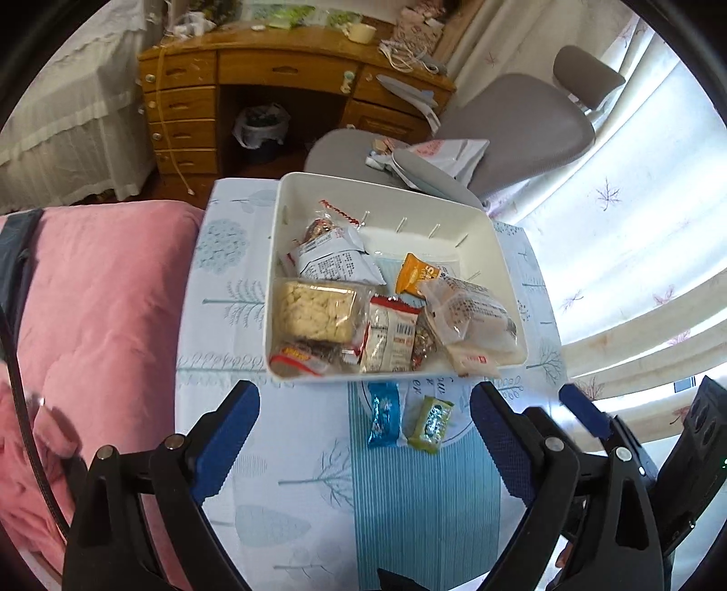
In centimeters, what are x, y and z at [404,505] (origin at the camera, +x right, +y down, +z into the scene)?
(5.3, 24.3, 28.1)

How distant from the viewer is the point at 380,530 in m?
0.26

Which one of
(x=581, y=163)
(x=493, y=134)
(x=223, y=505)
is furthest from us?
(x=493, y=134)

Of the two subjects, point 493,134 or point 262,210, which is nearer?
point 262,210

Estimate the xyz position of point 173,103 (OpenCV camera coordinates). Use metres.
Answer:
(-0.701, -0.761, 0.643)

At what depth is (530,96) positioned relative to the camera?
48.9cm

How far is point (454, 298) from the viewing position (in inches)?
11.28

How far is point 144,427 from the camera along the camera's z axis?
1.107 ft

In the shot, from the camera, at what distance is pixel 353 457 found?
11.42 inches

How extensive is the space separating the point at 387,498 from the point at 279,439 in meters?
0.15

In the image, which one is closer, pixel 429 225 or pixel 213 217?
pixel 213 217

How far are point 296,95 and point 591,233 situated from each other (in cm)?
137.3

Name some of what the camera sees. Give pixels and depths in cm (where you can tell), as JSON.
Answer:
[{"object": "bin", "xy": [509, 291], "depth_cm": 34.8}, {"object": "worktop", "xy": [227, 318], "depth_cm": 30.7}, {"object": "chair", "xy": [514, 123], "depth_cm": 52.4}, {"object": "bed", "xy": [91, 296]}]

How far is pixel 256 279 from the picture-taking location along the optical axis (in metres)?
0.34

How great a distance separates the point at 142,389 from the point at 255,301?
0.29 metres

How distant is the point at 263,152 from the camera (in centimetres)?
115.7

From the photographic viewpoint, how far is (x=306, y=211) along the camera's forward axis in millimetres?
369

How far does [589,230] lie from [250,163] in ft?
4.62
